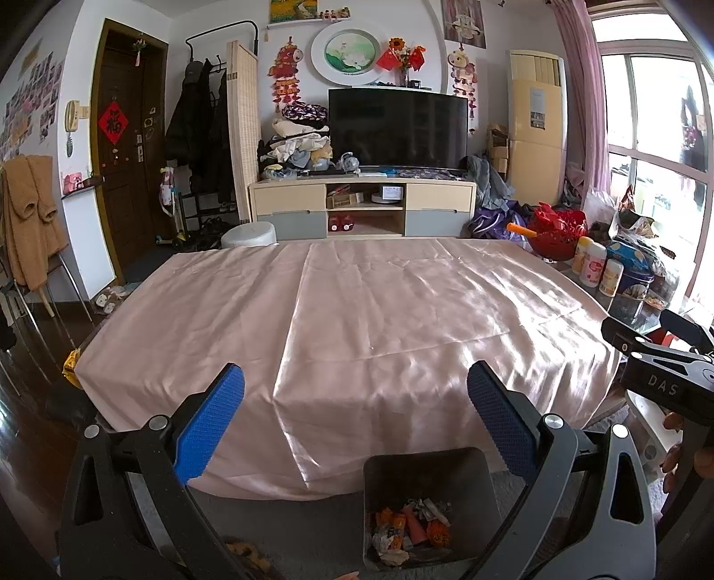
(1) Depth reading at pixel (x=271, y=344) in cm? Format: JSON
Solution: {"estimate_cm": 36.7}
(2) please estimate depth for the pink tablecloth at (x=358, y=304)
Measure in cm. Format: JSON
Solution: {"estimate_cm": 46.1}
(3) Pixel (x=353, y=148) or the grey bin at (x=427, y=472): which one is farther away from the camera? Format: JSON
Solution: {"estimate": "pixel (x=353, y=148)"}
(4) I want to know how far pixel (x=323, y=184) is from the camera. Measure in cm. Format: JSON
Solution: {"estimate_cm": 161.5}
